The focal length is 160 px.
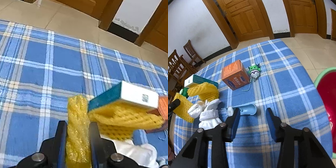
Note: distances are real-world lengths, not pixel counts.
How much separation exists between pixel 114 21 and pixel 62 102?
5.385 ft

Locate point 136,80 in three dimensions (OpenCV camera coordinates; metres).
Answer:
(0.108, -0.007, 0.326)

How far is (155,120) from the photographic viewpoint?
17.7cm

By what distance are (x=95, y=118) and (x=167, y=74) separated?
32.0 cm

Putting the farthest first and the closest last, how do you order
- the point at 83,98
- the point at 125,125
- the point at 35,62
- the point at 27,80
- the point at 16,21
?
the point at 16,21 → the point at 35,62 → the point at 27,80 → the point at 125,125 → the point at 83,98

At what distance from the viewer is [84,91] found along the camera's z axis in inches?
9.99

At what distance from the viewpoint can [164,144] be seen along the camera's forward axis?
0.790ft

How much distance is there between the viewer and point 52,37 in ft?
1.033

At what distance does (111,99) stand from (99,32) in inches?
62.72

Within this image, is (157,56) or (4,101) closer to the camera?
(4,101)

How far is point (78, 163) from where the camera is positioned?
3.87 inches

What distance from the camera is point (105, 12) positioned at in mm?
1667

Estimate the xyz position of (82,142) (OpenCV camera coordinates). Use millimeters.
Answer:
(-1, 40, 107)

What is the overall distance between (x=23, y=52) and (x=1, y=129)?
141 millimetres

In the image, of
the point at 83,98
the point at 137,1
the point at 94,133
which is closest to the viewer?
the point at 94,133

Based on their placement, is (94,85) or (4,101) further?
(94,85)

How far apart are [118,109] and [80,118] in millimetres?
53

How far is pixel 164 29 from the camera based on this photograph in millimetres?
1859

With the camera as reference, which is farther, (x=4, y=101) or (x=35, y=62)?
(x=35, y=62)

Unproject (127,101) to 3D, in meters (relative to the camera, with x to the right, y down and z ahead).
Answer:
(0.042, 0.017, 0.154)

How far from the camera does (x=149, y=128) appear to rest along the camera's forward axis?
0.184 m

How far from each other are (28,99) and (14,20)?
1.328 m

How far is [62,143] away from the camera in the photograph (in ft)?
0.313
